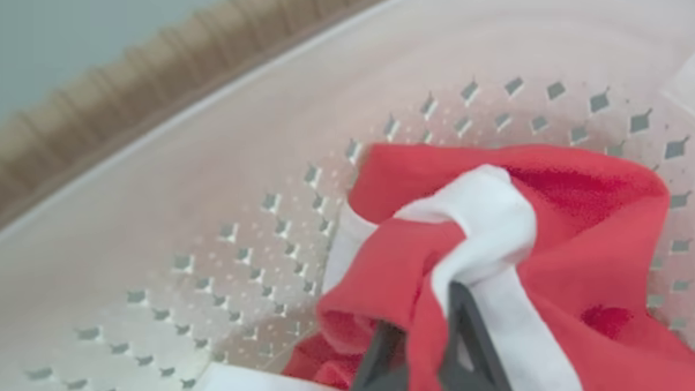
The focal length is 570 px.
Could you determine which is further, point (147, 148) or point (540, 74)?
point (540, 74)

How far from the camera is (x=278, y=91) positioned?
0.446ft

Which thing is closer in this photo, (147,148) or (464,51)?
(147,148)

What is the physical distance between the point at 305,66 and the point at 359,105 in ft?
0.07

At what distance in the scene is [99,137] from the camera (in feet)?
0.38

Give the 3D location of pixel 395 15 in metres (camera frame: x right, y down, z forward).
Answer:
(0.012, -0.042, 0.138)

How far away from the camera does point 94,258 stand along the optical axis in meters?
0.13

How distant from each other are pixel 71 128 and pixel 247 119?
1.49 inches

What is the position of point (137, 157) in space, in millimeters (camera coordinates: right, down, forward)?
(-43, -7, 125)

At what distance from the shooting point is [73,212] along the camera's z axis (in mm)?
122

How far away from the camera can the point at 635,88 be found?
15.2cm

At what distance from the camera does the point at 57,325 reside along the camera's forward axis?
5.25 inches

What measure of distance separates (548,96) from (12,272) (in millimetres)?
140

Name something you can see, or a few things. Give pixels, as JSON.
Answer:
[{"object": "basket wall", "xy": [170, 223]}, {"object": "red clothing", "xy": [597, 269]}]

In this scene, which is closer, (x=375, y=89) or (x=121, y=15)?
(x=375, y=89)

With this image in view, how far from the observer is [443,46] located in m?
0.15

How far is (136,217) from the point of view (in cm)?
13.3

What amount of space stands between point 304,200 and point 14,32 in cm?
18.2
